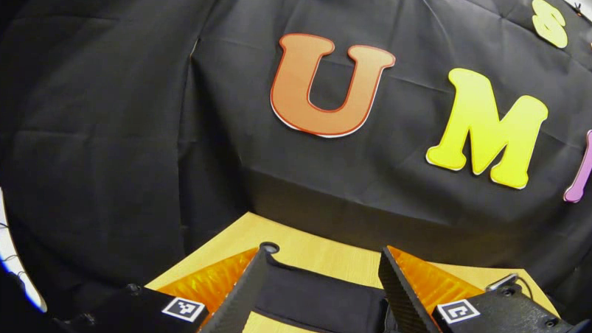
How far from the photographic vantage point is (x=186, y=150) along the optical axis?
2.730 feet

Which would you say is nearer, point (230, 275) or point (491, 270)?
point (230, 275)

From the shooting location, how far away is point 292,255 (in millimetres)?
721

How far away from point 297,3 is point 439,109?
2.053 feet

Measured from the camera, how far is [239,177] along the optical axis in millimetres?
825

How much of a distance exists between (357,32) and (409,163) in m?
0.50

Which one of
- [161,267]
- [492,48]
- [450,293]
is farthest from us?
[161,267]

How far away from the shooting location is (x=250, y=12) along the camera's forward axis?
0.65 m

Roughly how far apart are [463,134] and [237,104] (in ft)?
2.36

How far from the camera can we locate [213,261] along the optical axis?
59.3cm

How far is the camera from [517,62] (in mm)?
445

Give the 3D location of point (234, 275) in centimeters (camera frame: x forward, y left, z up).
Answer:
(10.6, 3.3, -6.2)

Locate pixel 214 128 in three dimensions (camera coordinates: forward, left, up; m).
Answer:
(0.800, 0.296, 0.150)

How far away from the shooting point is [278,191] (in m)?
0.79

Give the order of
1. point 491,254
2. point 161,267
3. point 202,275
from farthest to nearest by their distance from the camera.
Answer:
point 161,267 > point 491,254 > point 202,275

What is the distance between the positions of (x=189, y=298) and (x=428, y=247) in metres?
0.82

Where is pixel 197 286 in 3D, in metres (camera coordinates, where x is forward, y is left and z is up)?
(0.091, 0.048, -0.064)

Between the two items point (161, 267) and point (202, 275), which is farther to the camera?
point (161, 267)

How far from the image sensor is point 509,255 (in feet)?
1.93

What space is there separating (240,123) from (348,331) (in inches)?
29.60

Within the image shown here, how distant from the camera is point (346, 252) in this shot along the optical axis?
0.80 metres

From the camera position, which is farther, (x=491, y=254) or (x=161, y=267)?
(x=161, y=267)

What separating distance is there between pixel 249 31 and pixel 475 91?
2.496 ft
